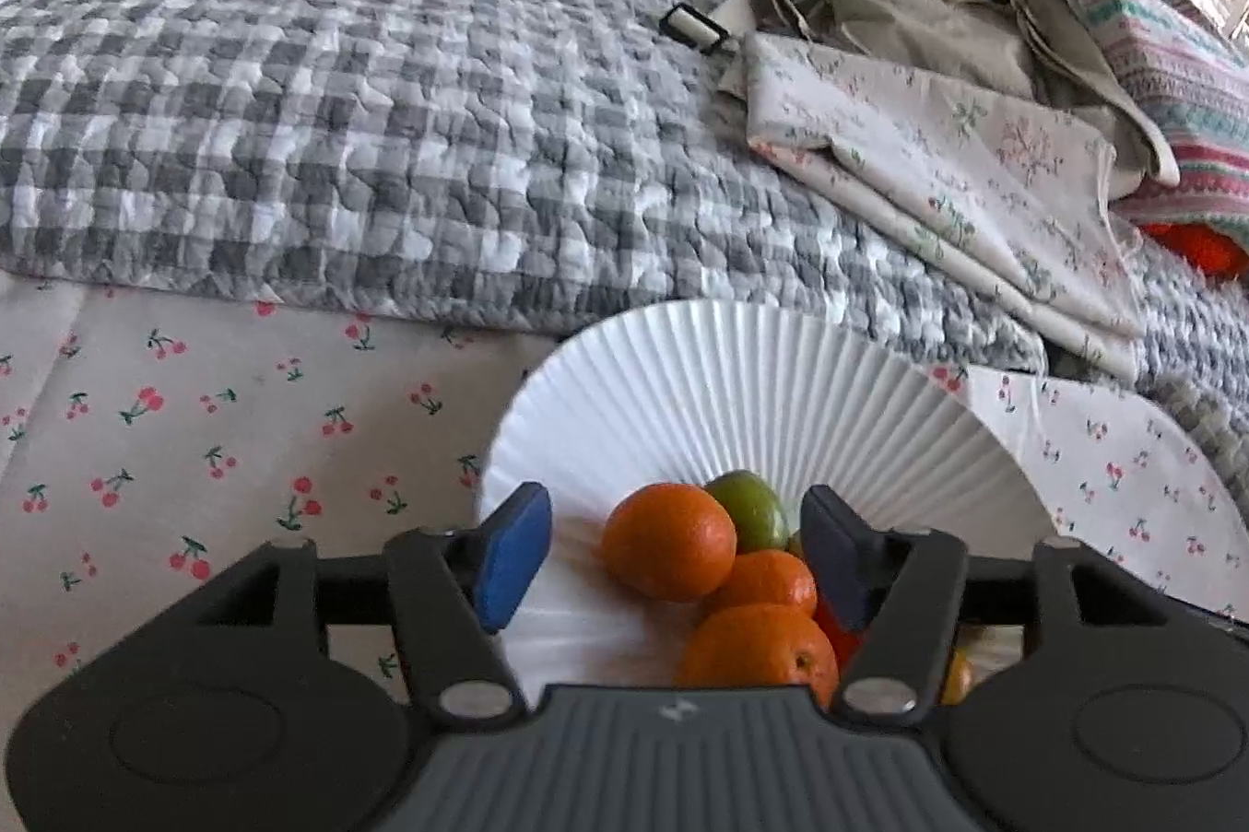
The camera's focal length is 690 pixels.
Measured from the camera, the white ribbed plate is 246 mm away.
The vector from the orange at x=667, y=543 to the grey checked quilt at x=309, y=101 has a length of 226 mm.
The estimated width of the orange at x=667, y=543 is 37 mm.
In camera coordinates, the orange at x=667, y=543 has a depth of 181 mm.
